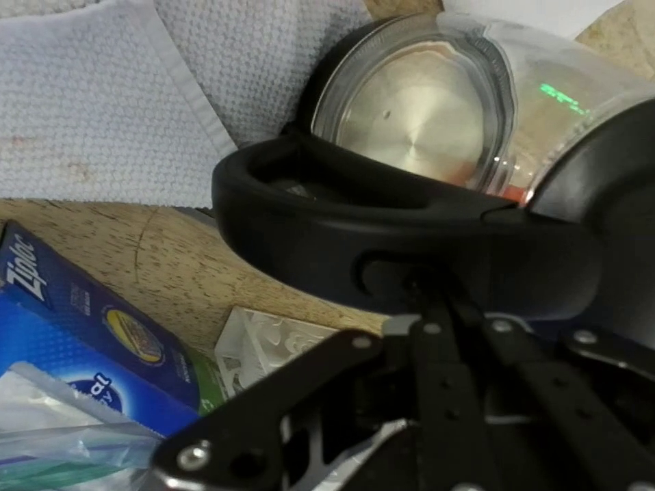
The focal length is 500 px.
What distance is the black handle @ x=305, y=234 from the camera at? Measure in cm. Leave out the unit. 17.0
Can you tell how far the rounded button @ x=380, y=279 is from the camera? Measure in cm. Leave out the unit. 16.7
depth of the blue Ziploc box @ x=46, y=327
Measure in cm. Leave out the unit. 22.6
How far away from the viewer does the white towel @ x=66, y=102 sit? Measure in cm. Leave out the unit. 23.0
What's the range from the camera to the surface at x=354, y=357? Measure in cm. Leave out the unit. 11.5
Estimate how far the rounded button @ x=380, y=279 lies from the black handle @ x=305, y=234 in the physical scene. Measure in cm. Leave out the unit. 2.9
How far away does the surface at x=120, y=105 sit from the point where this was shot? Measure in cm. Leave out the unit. 24.2
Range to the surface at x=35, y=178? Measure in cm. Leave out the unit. 23.8
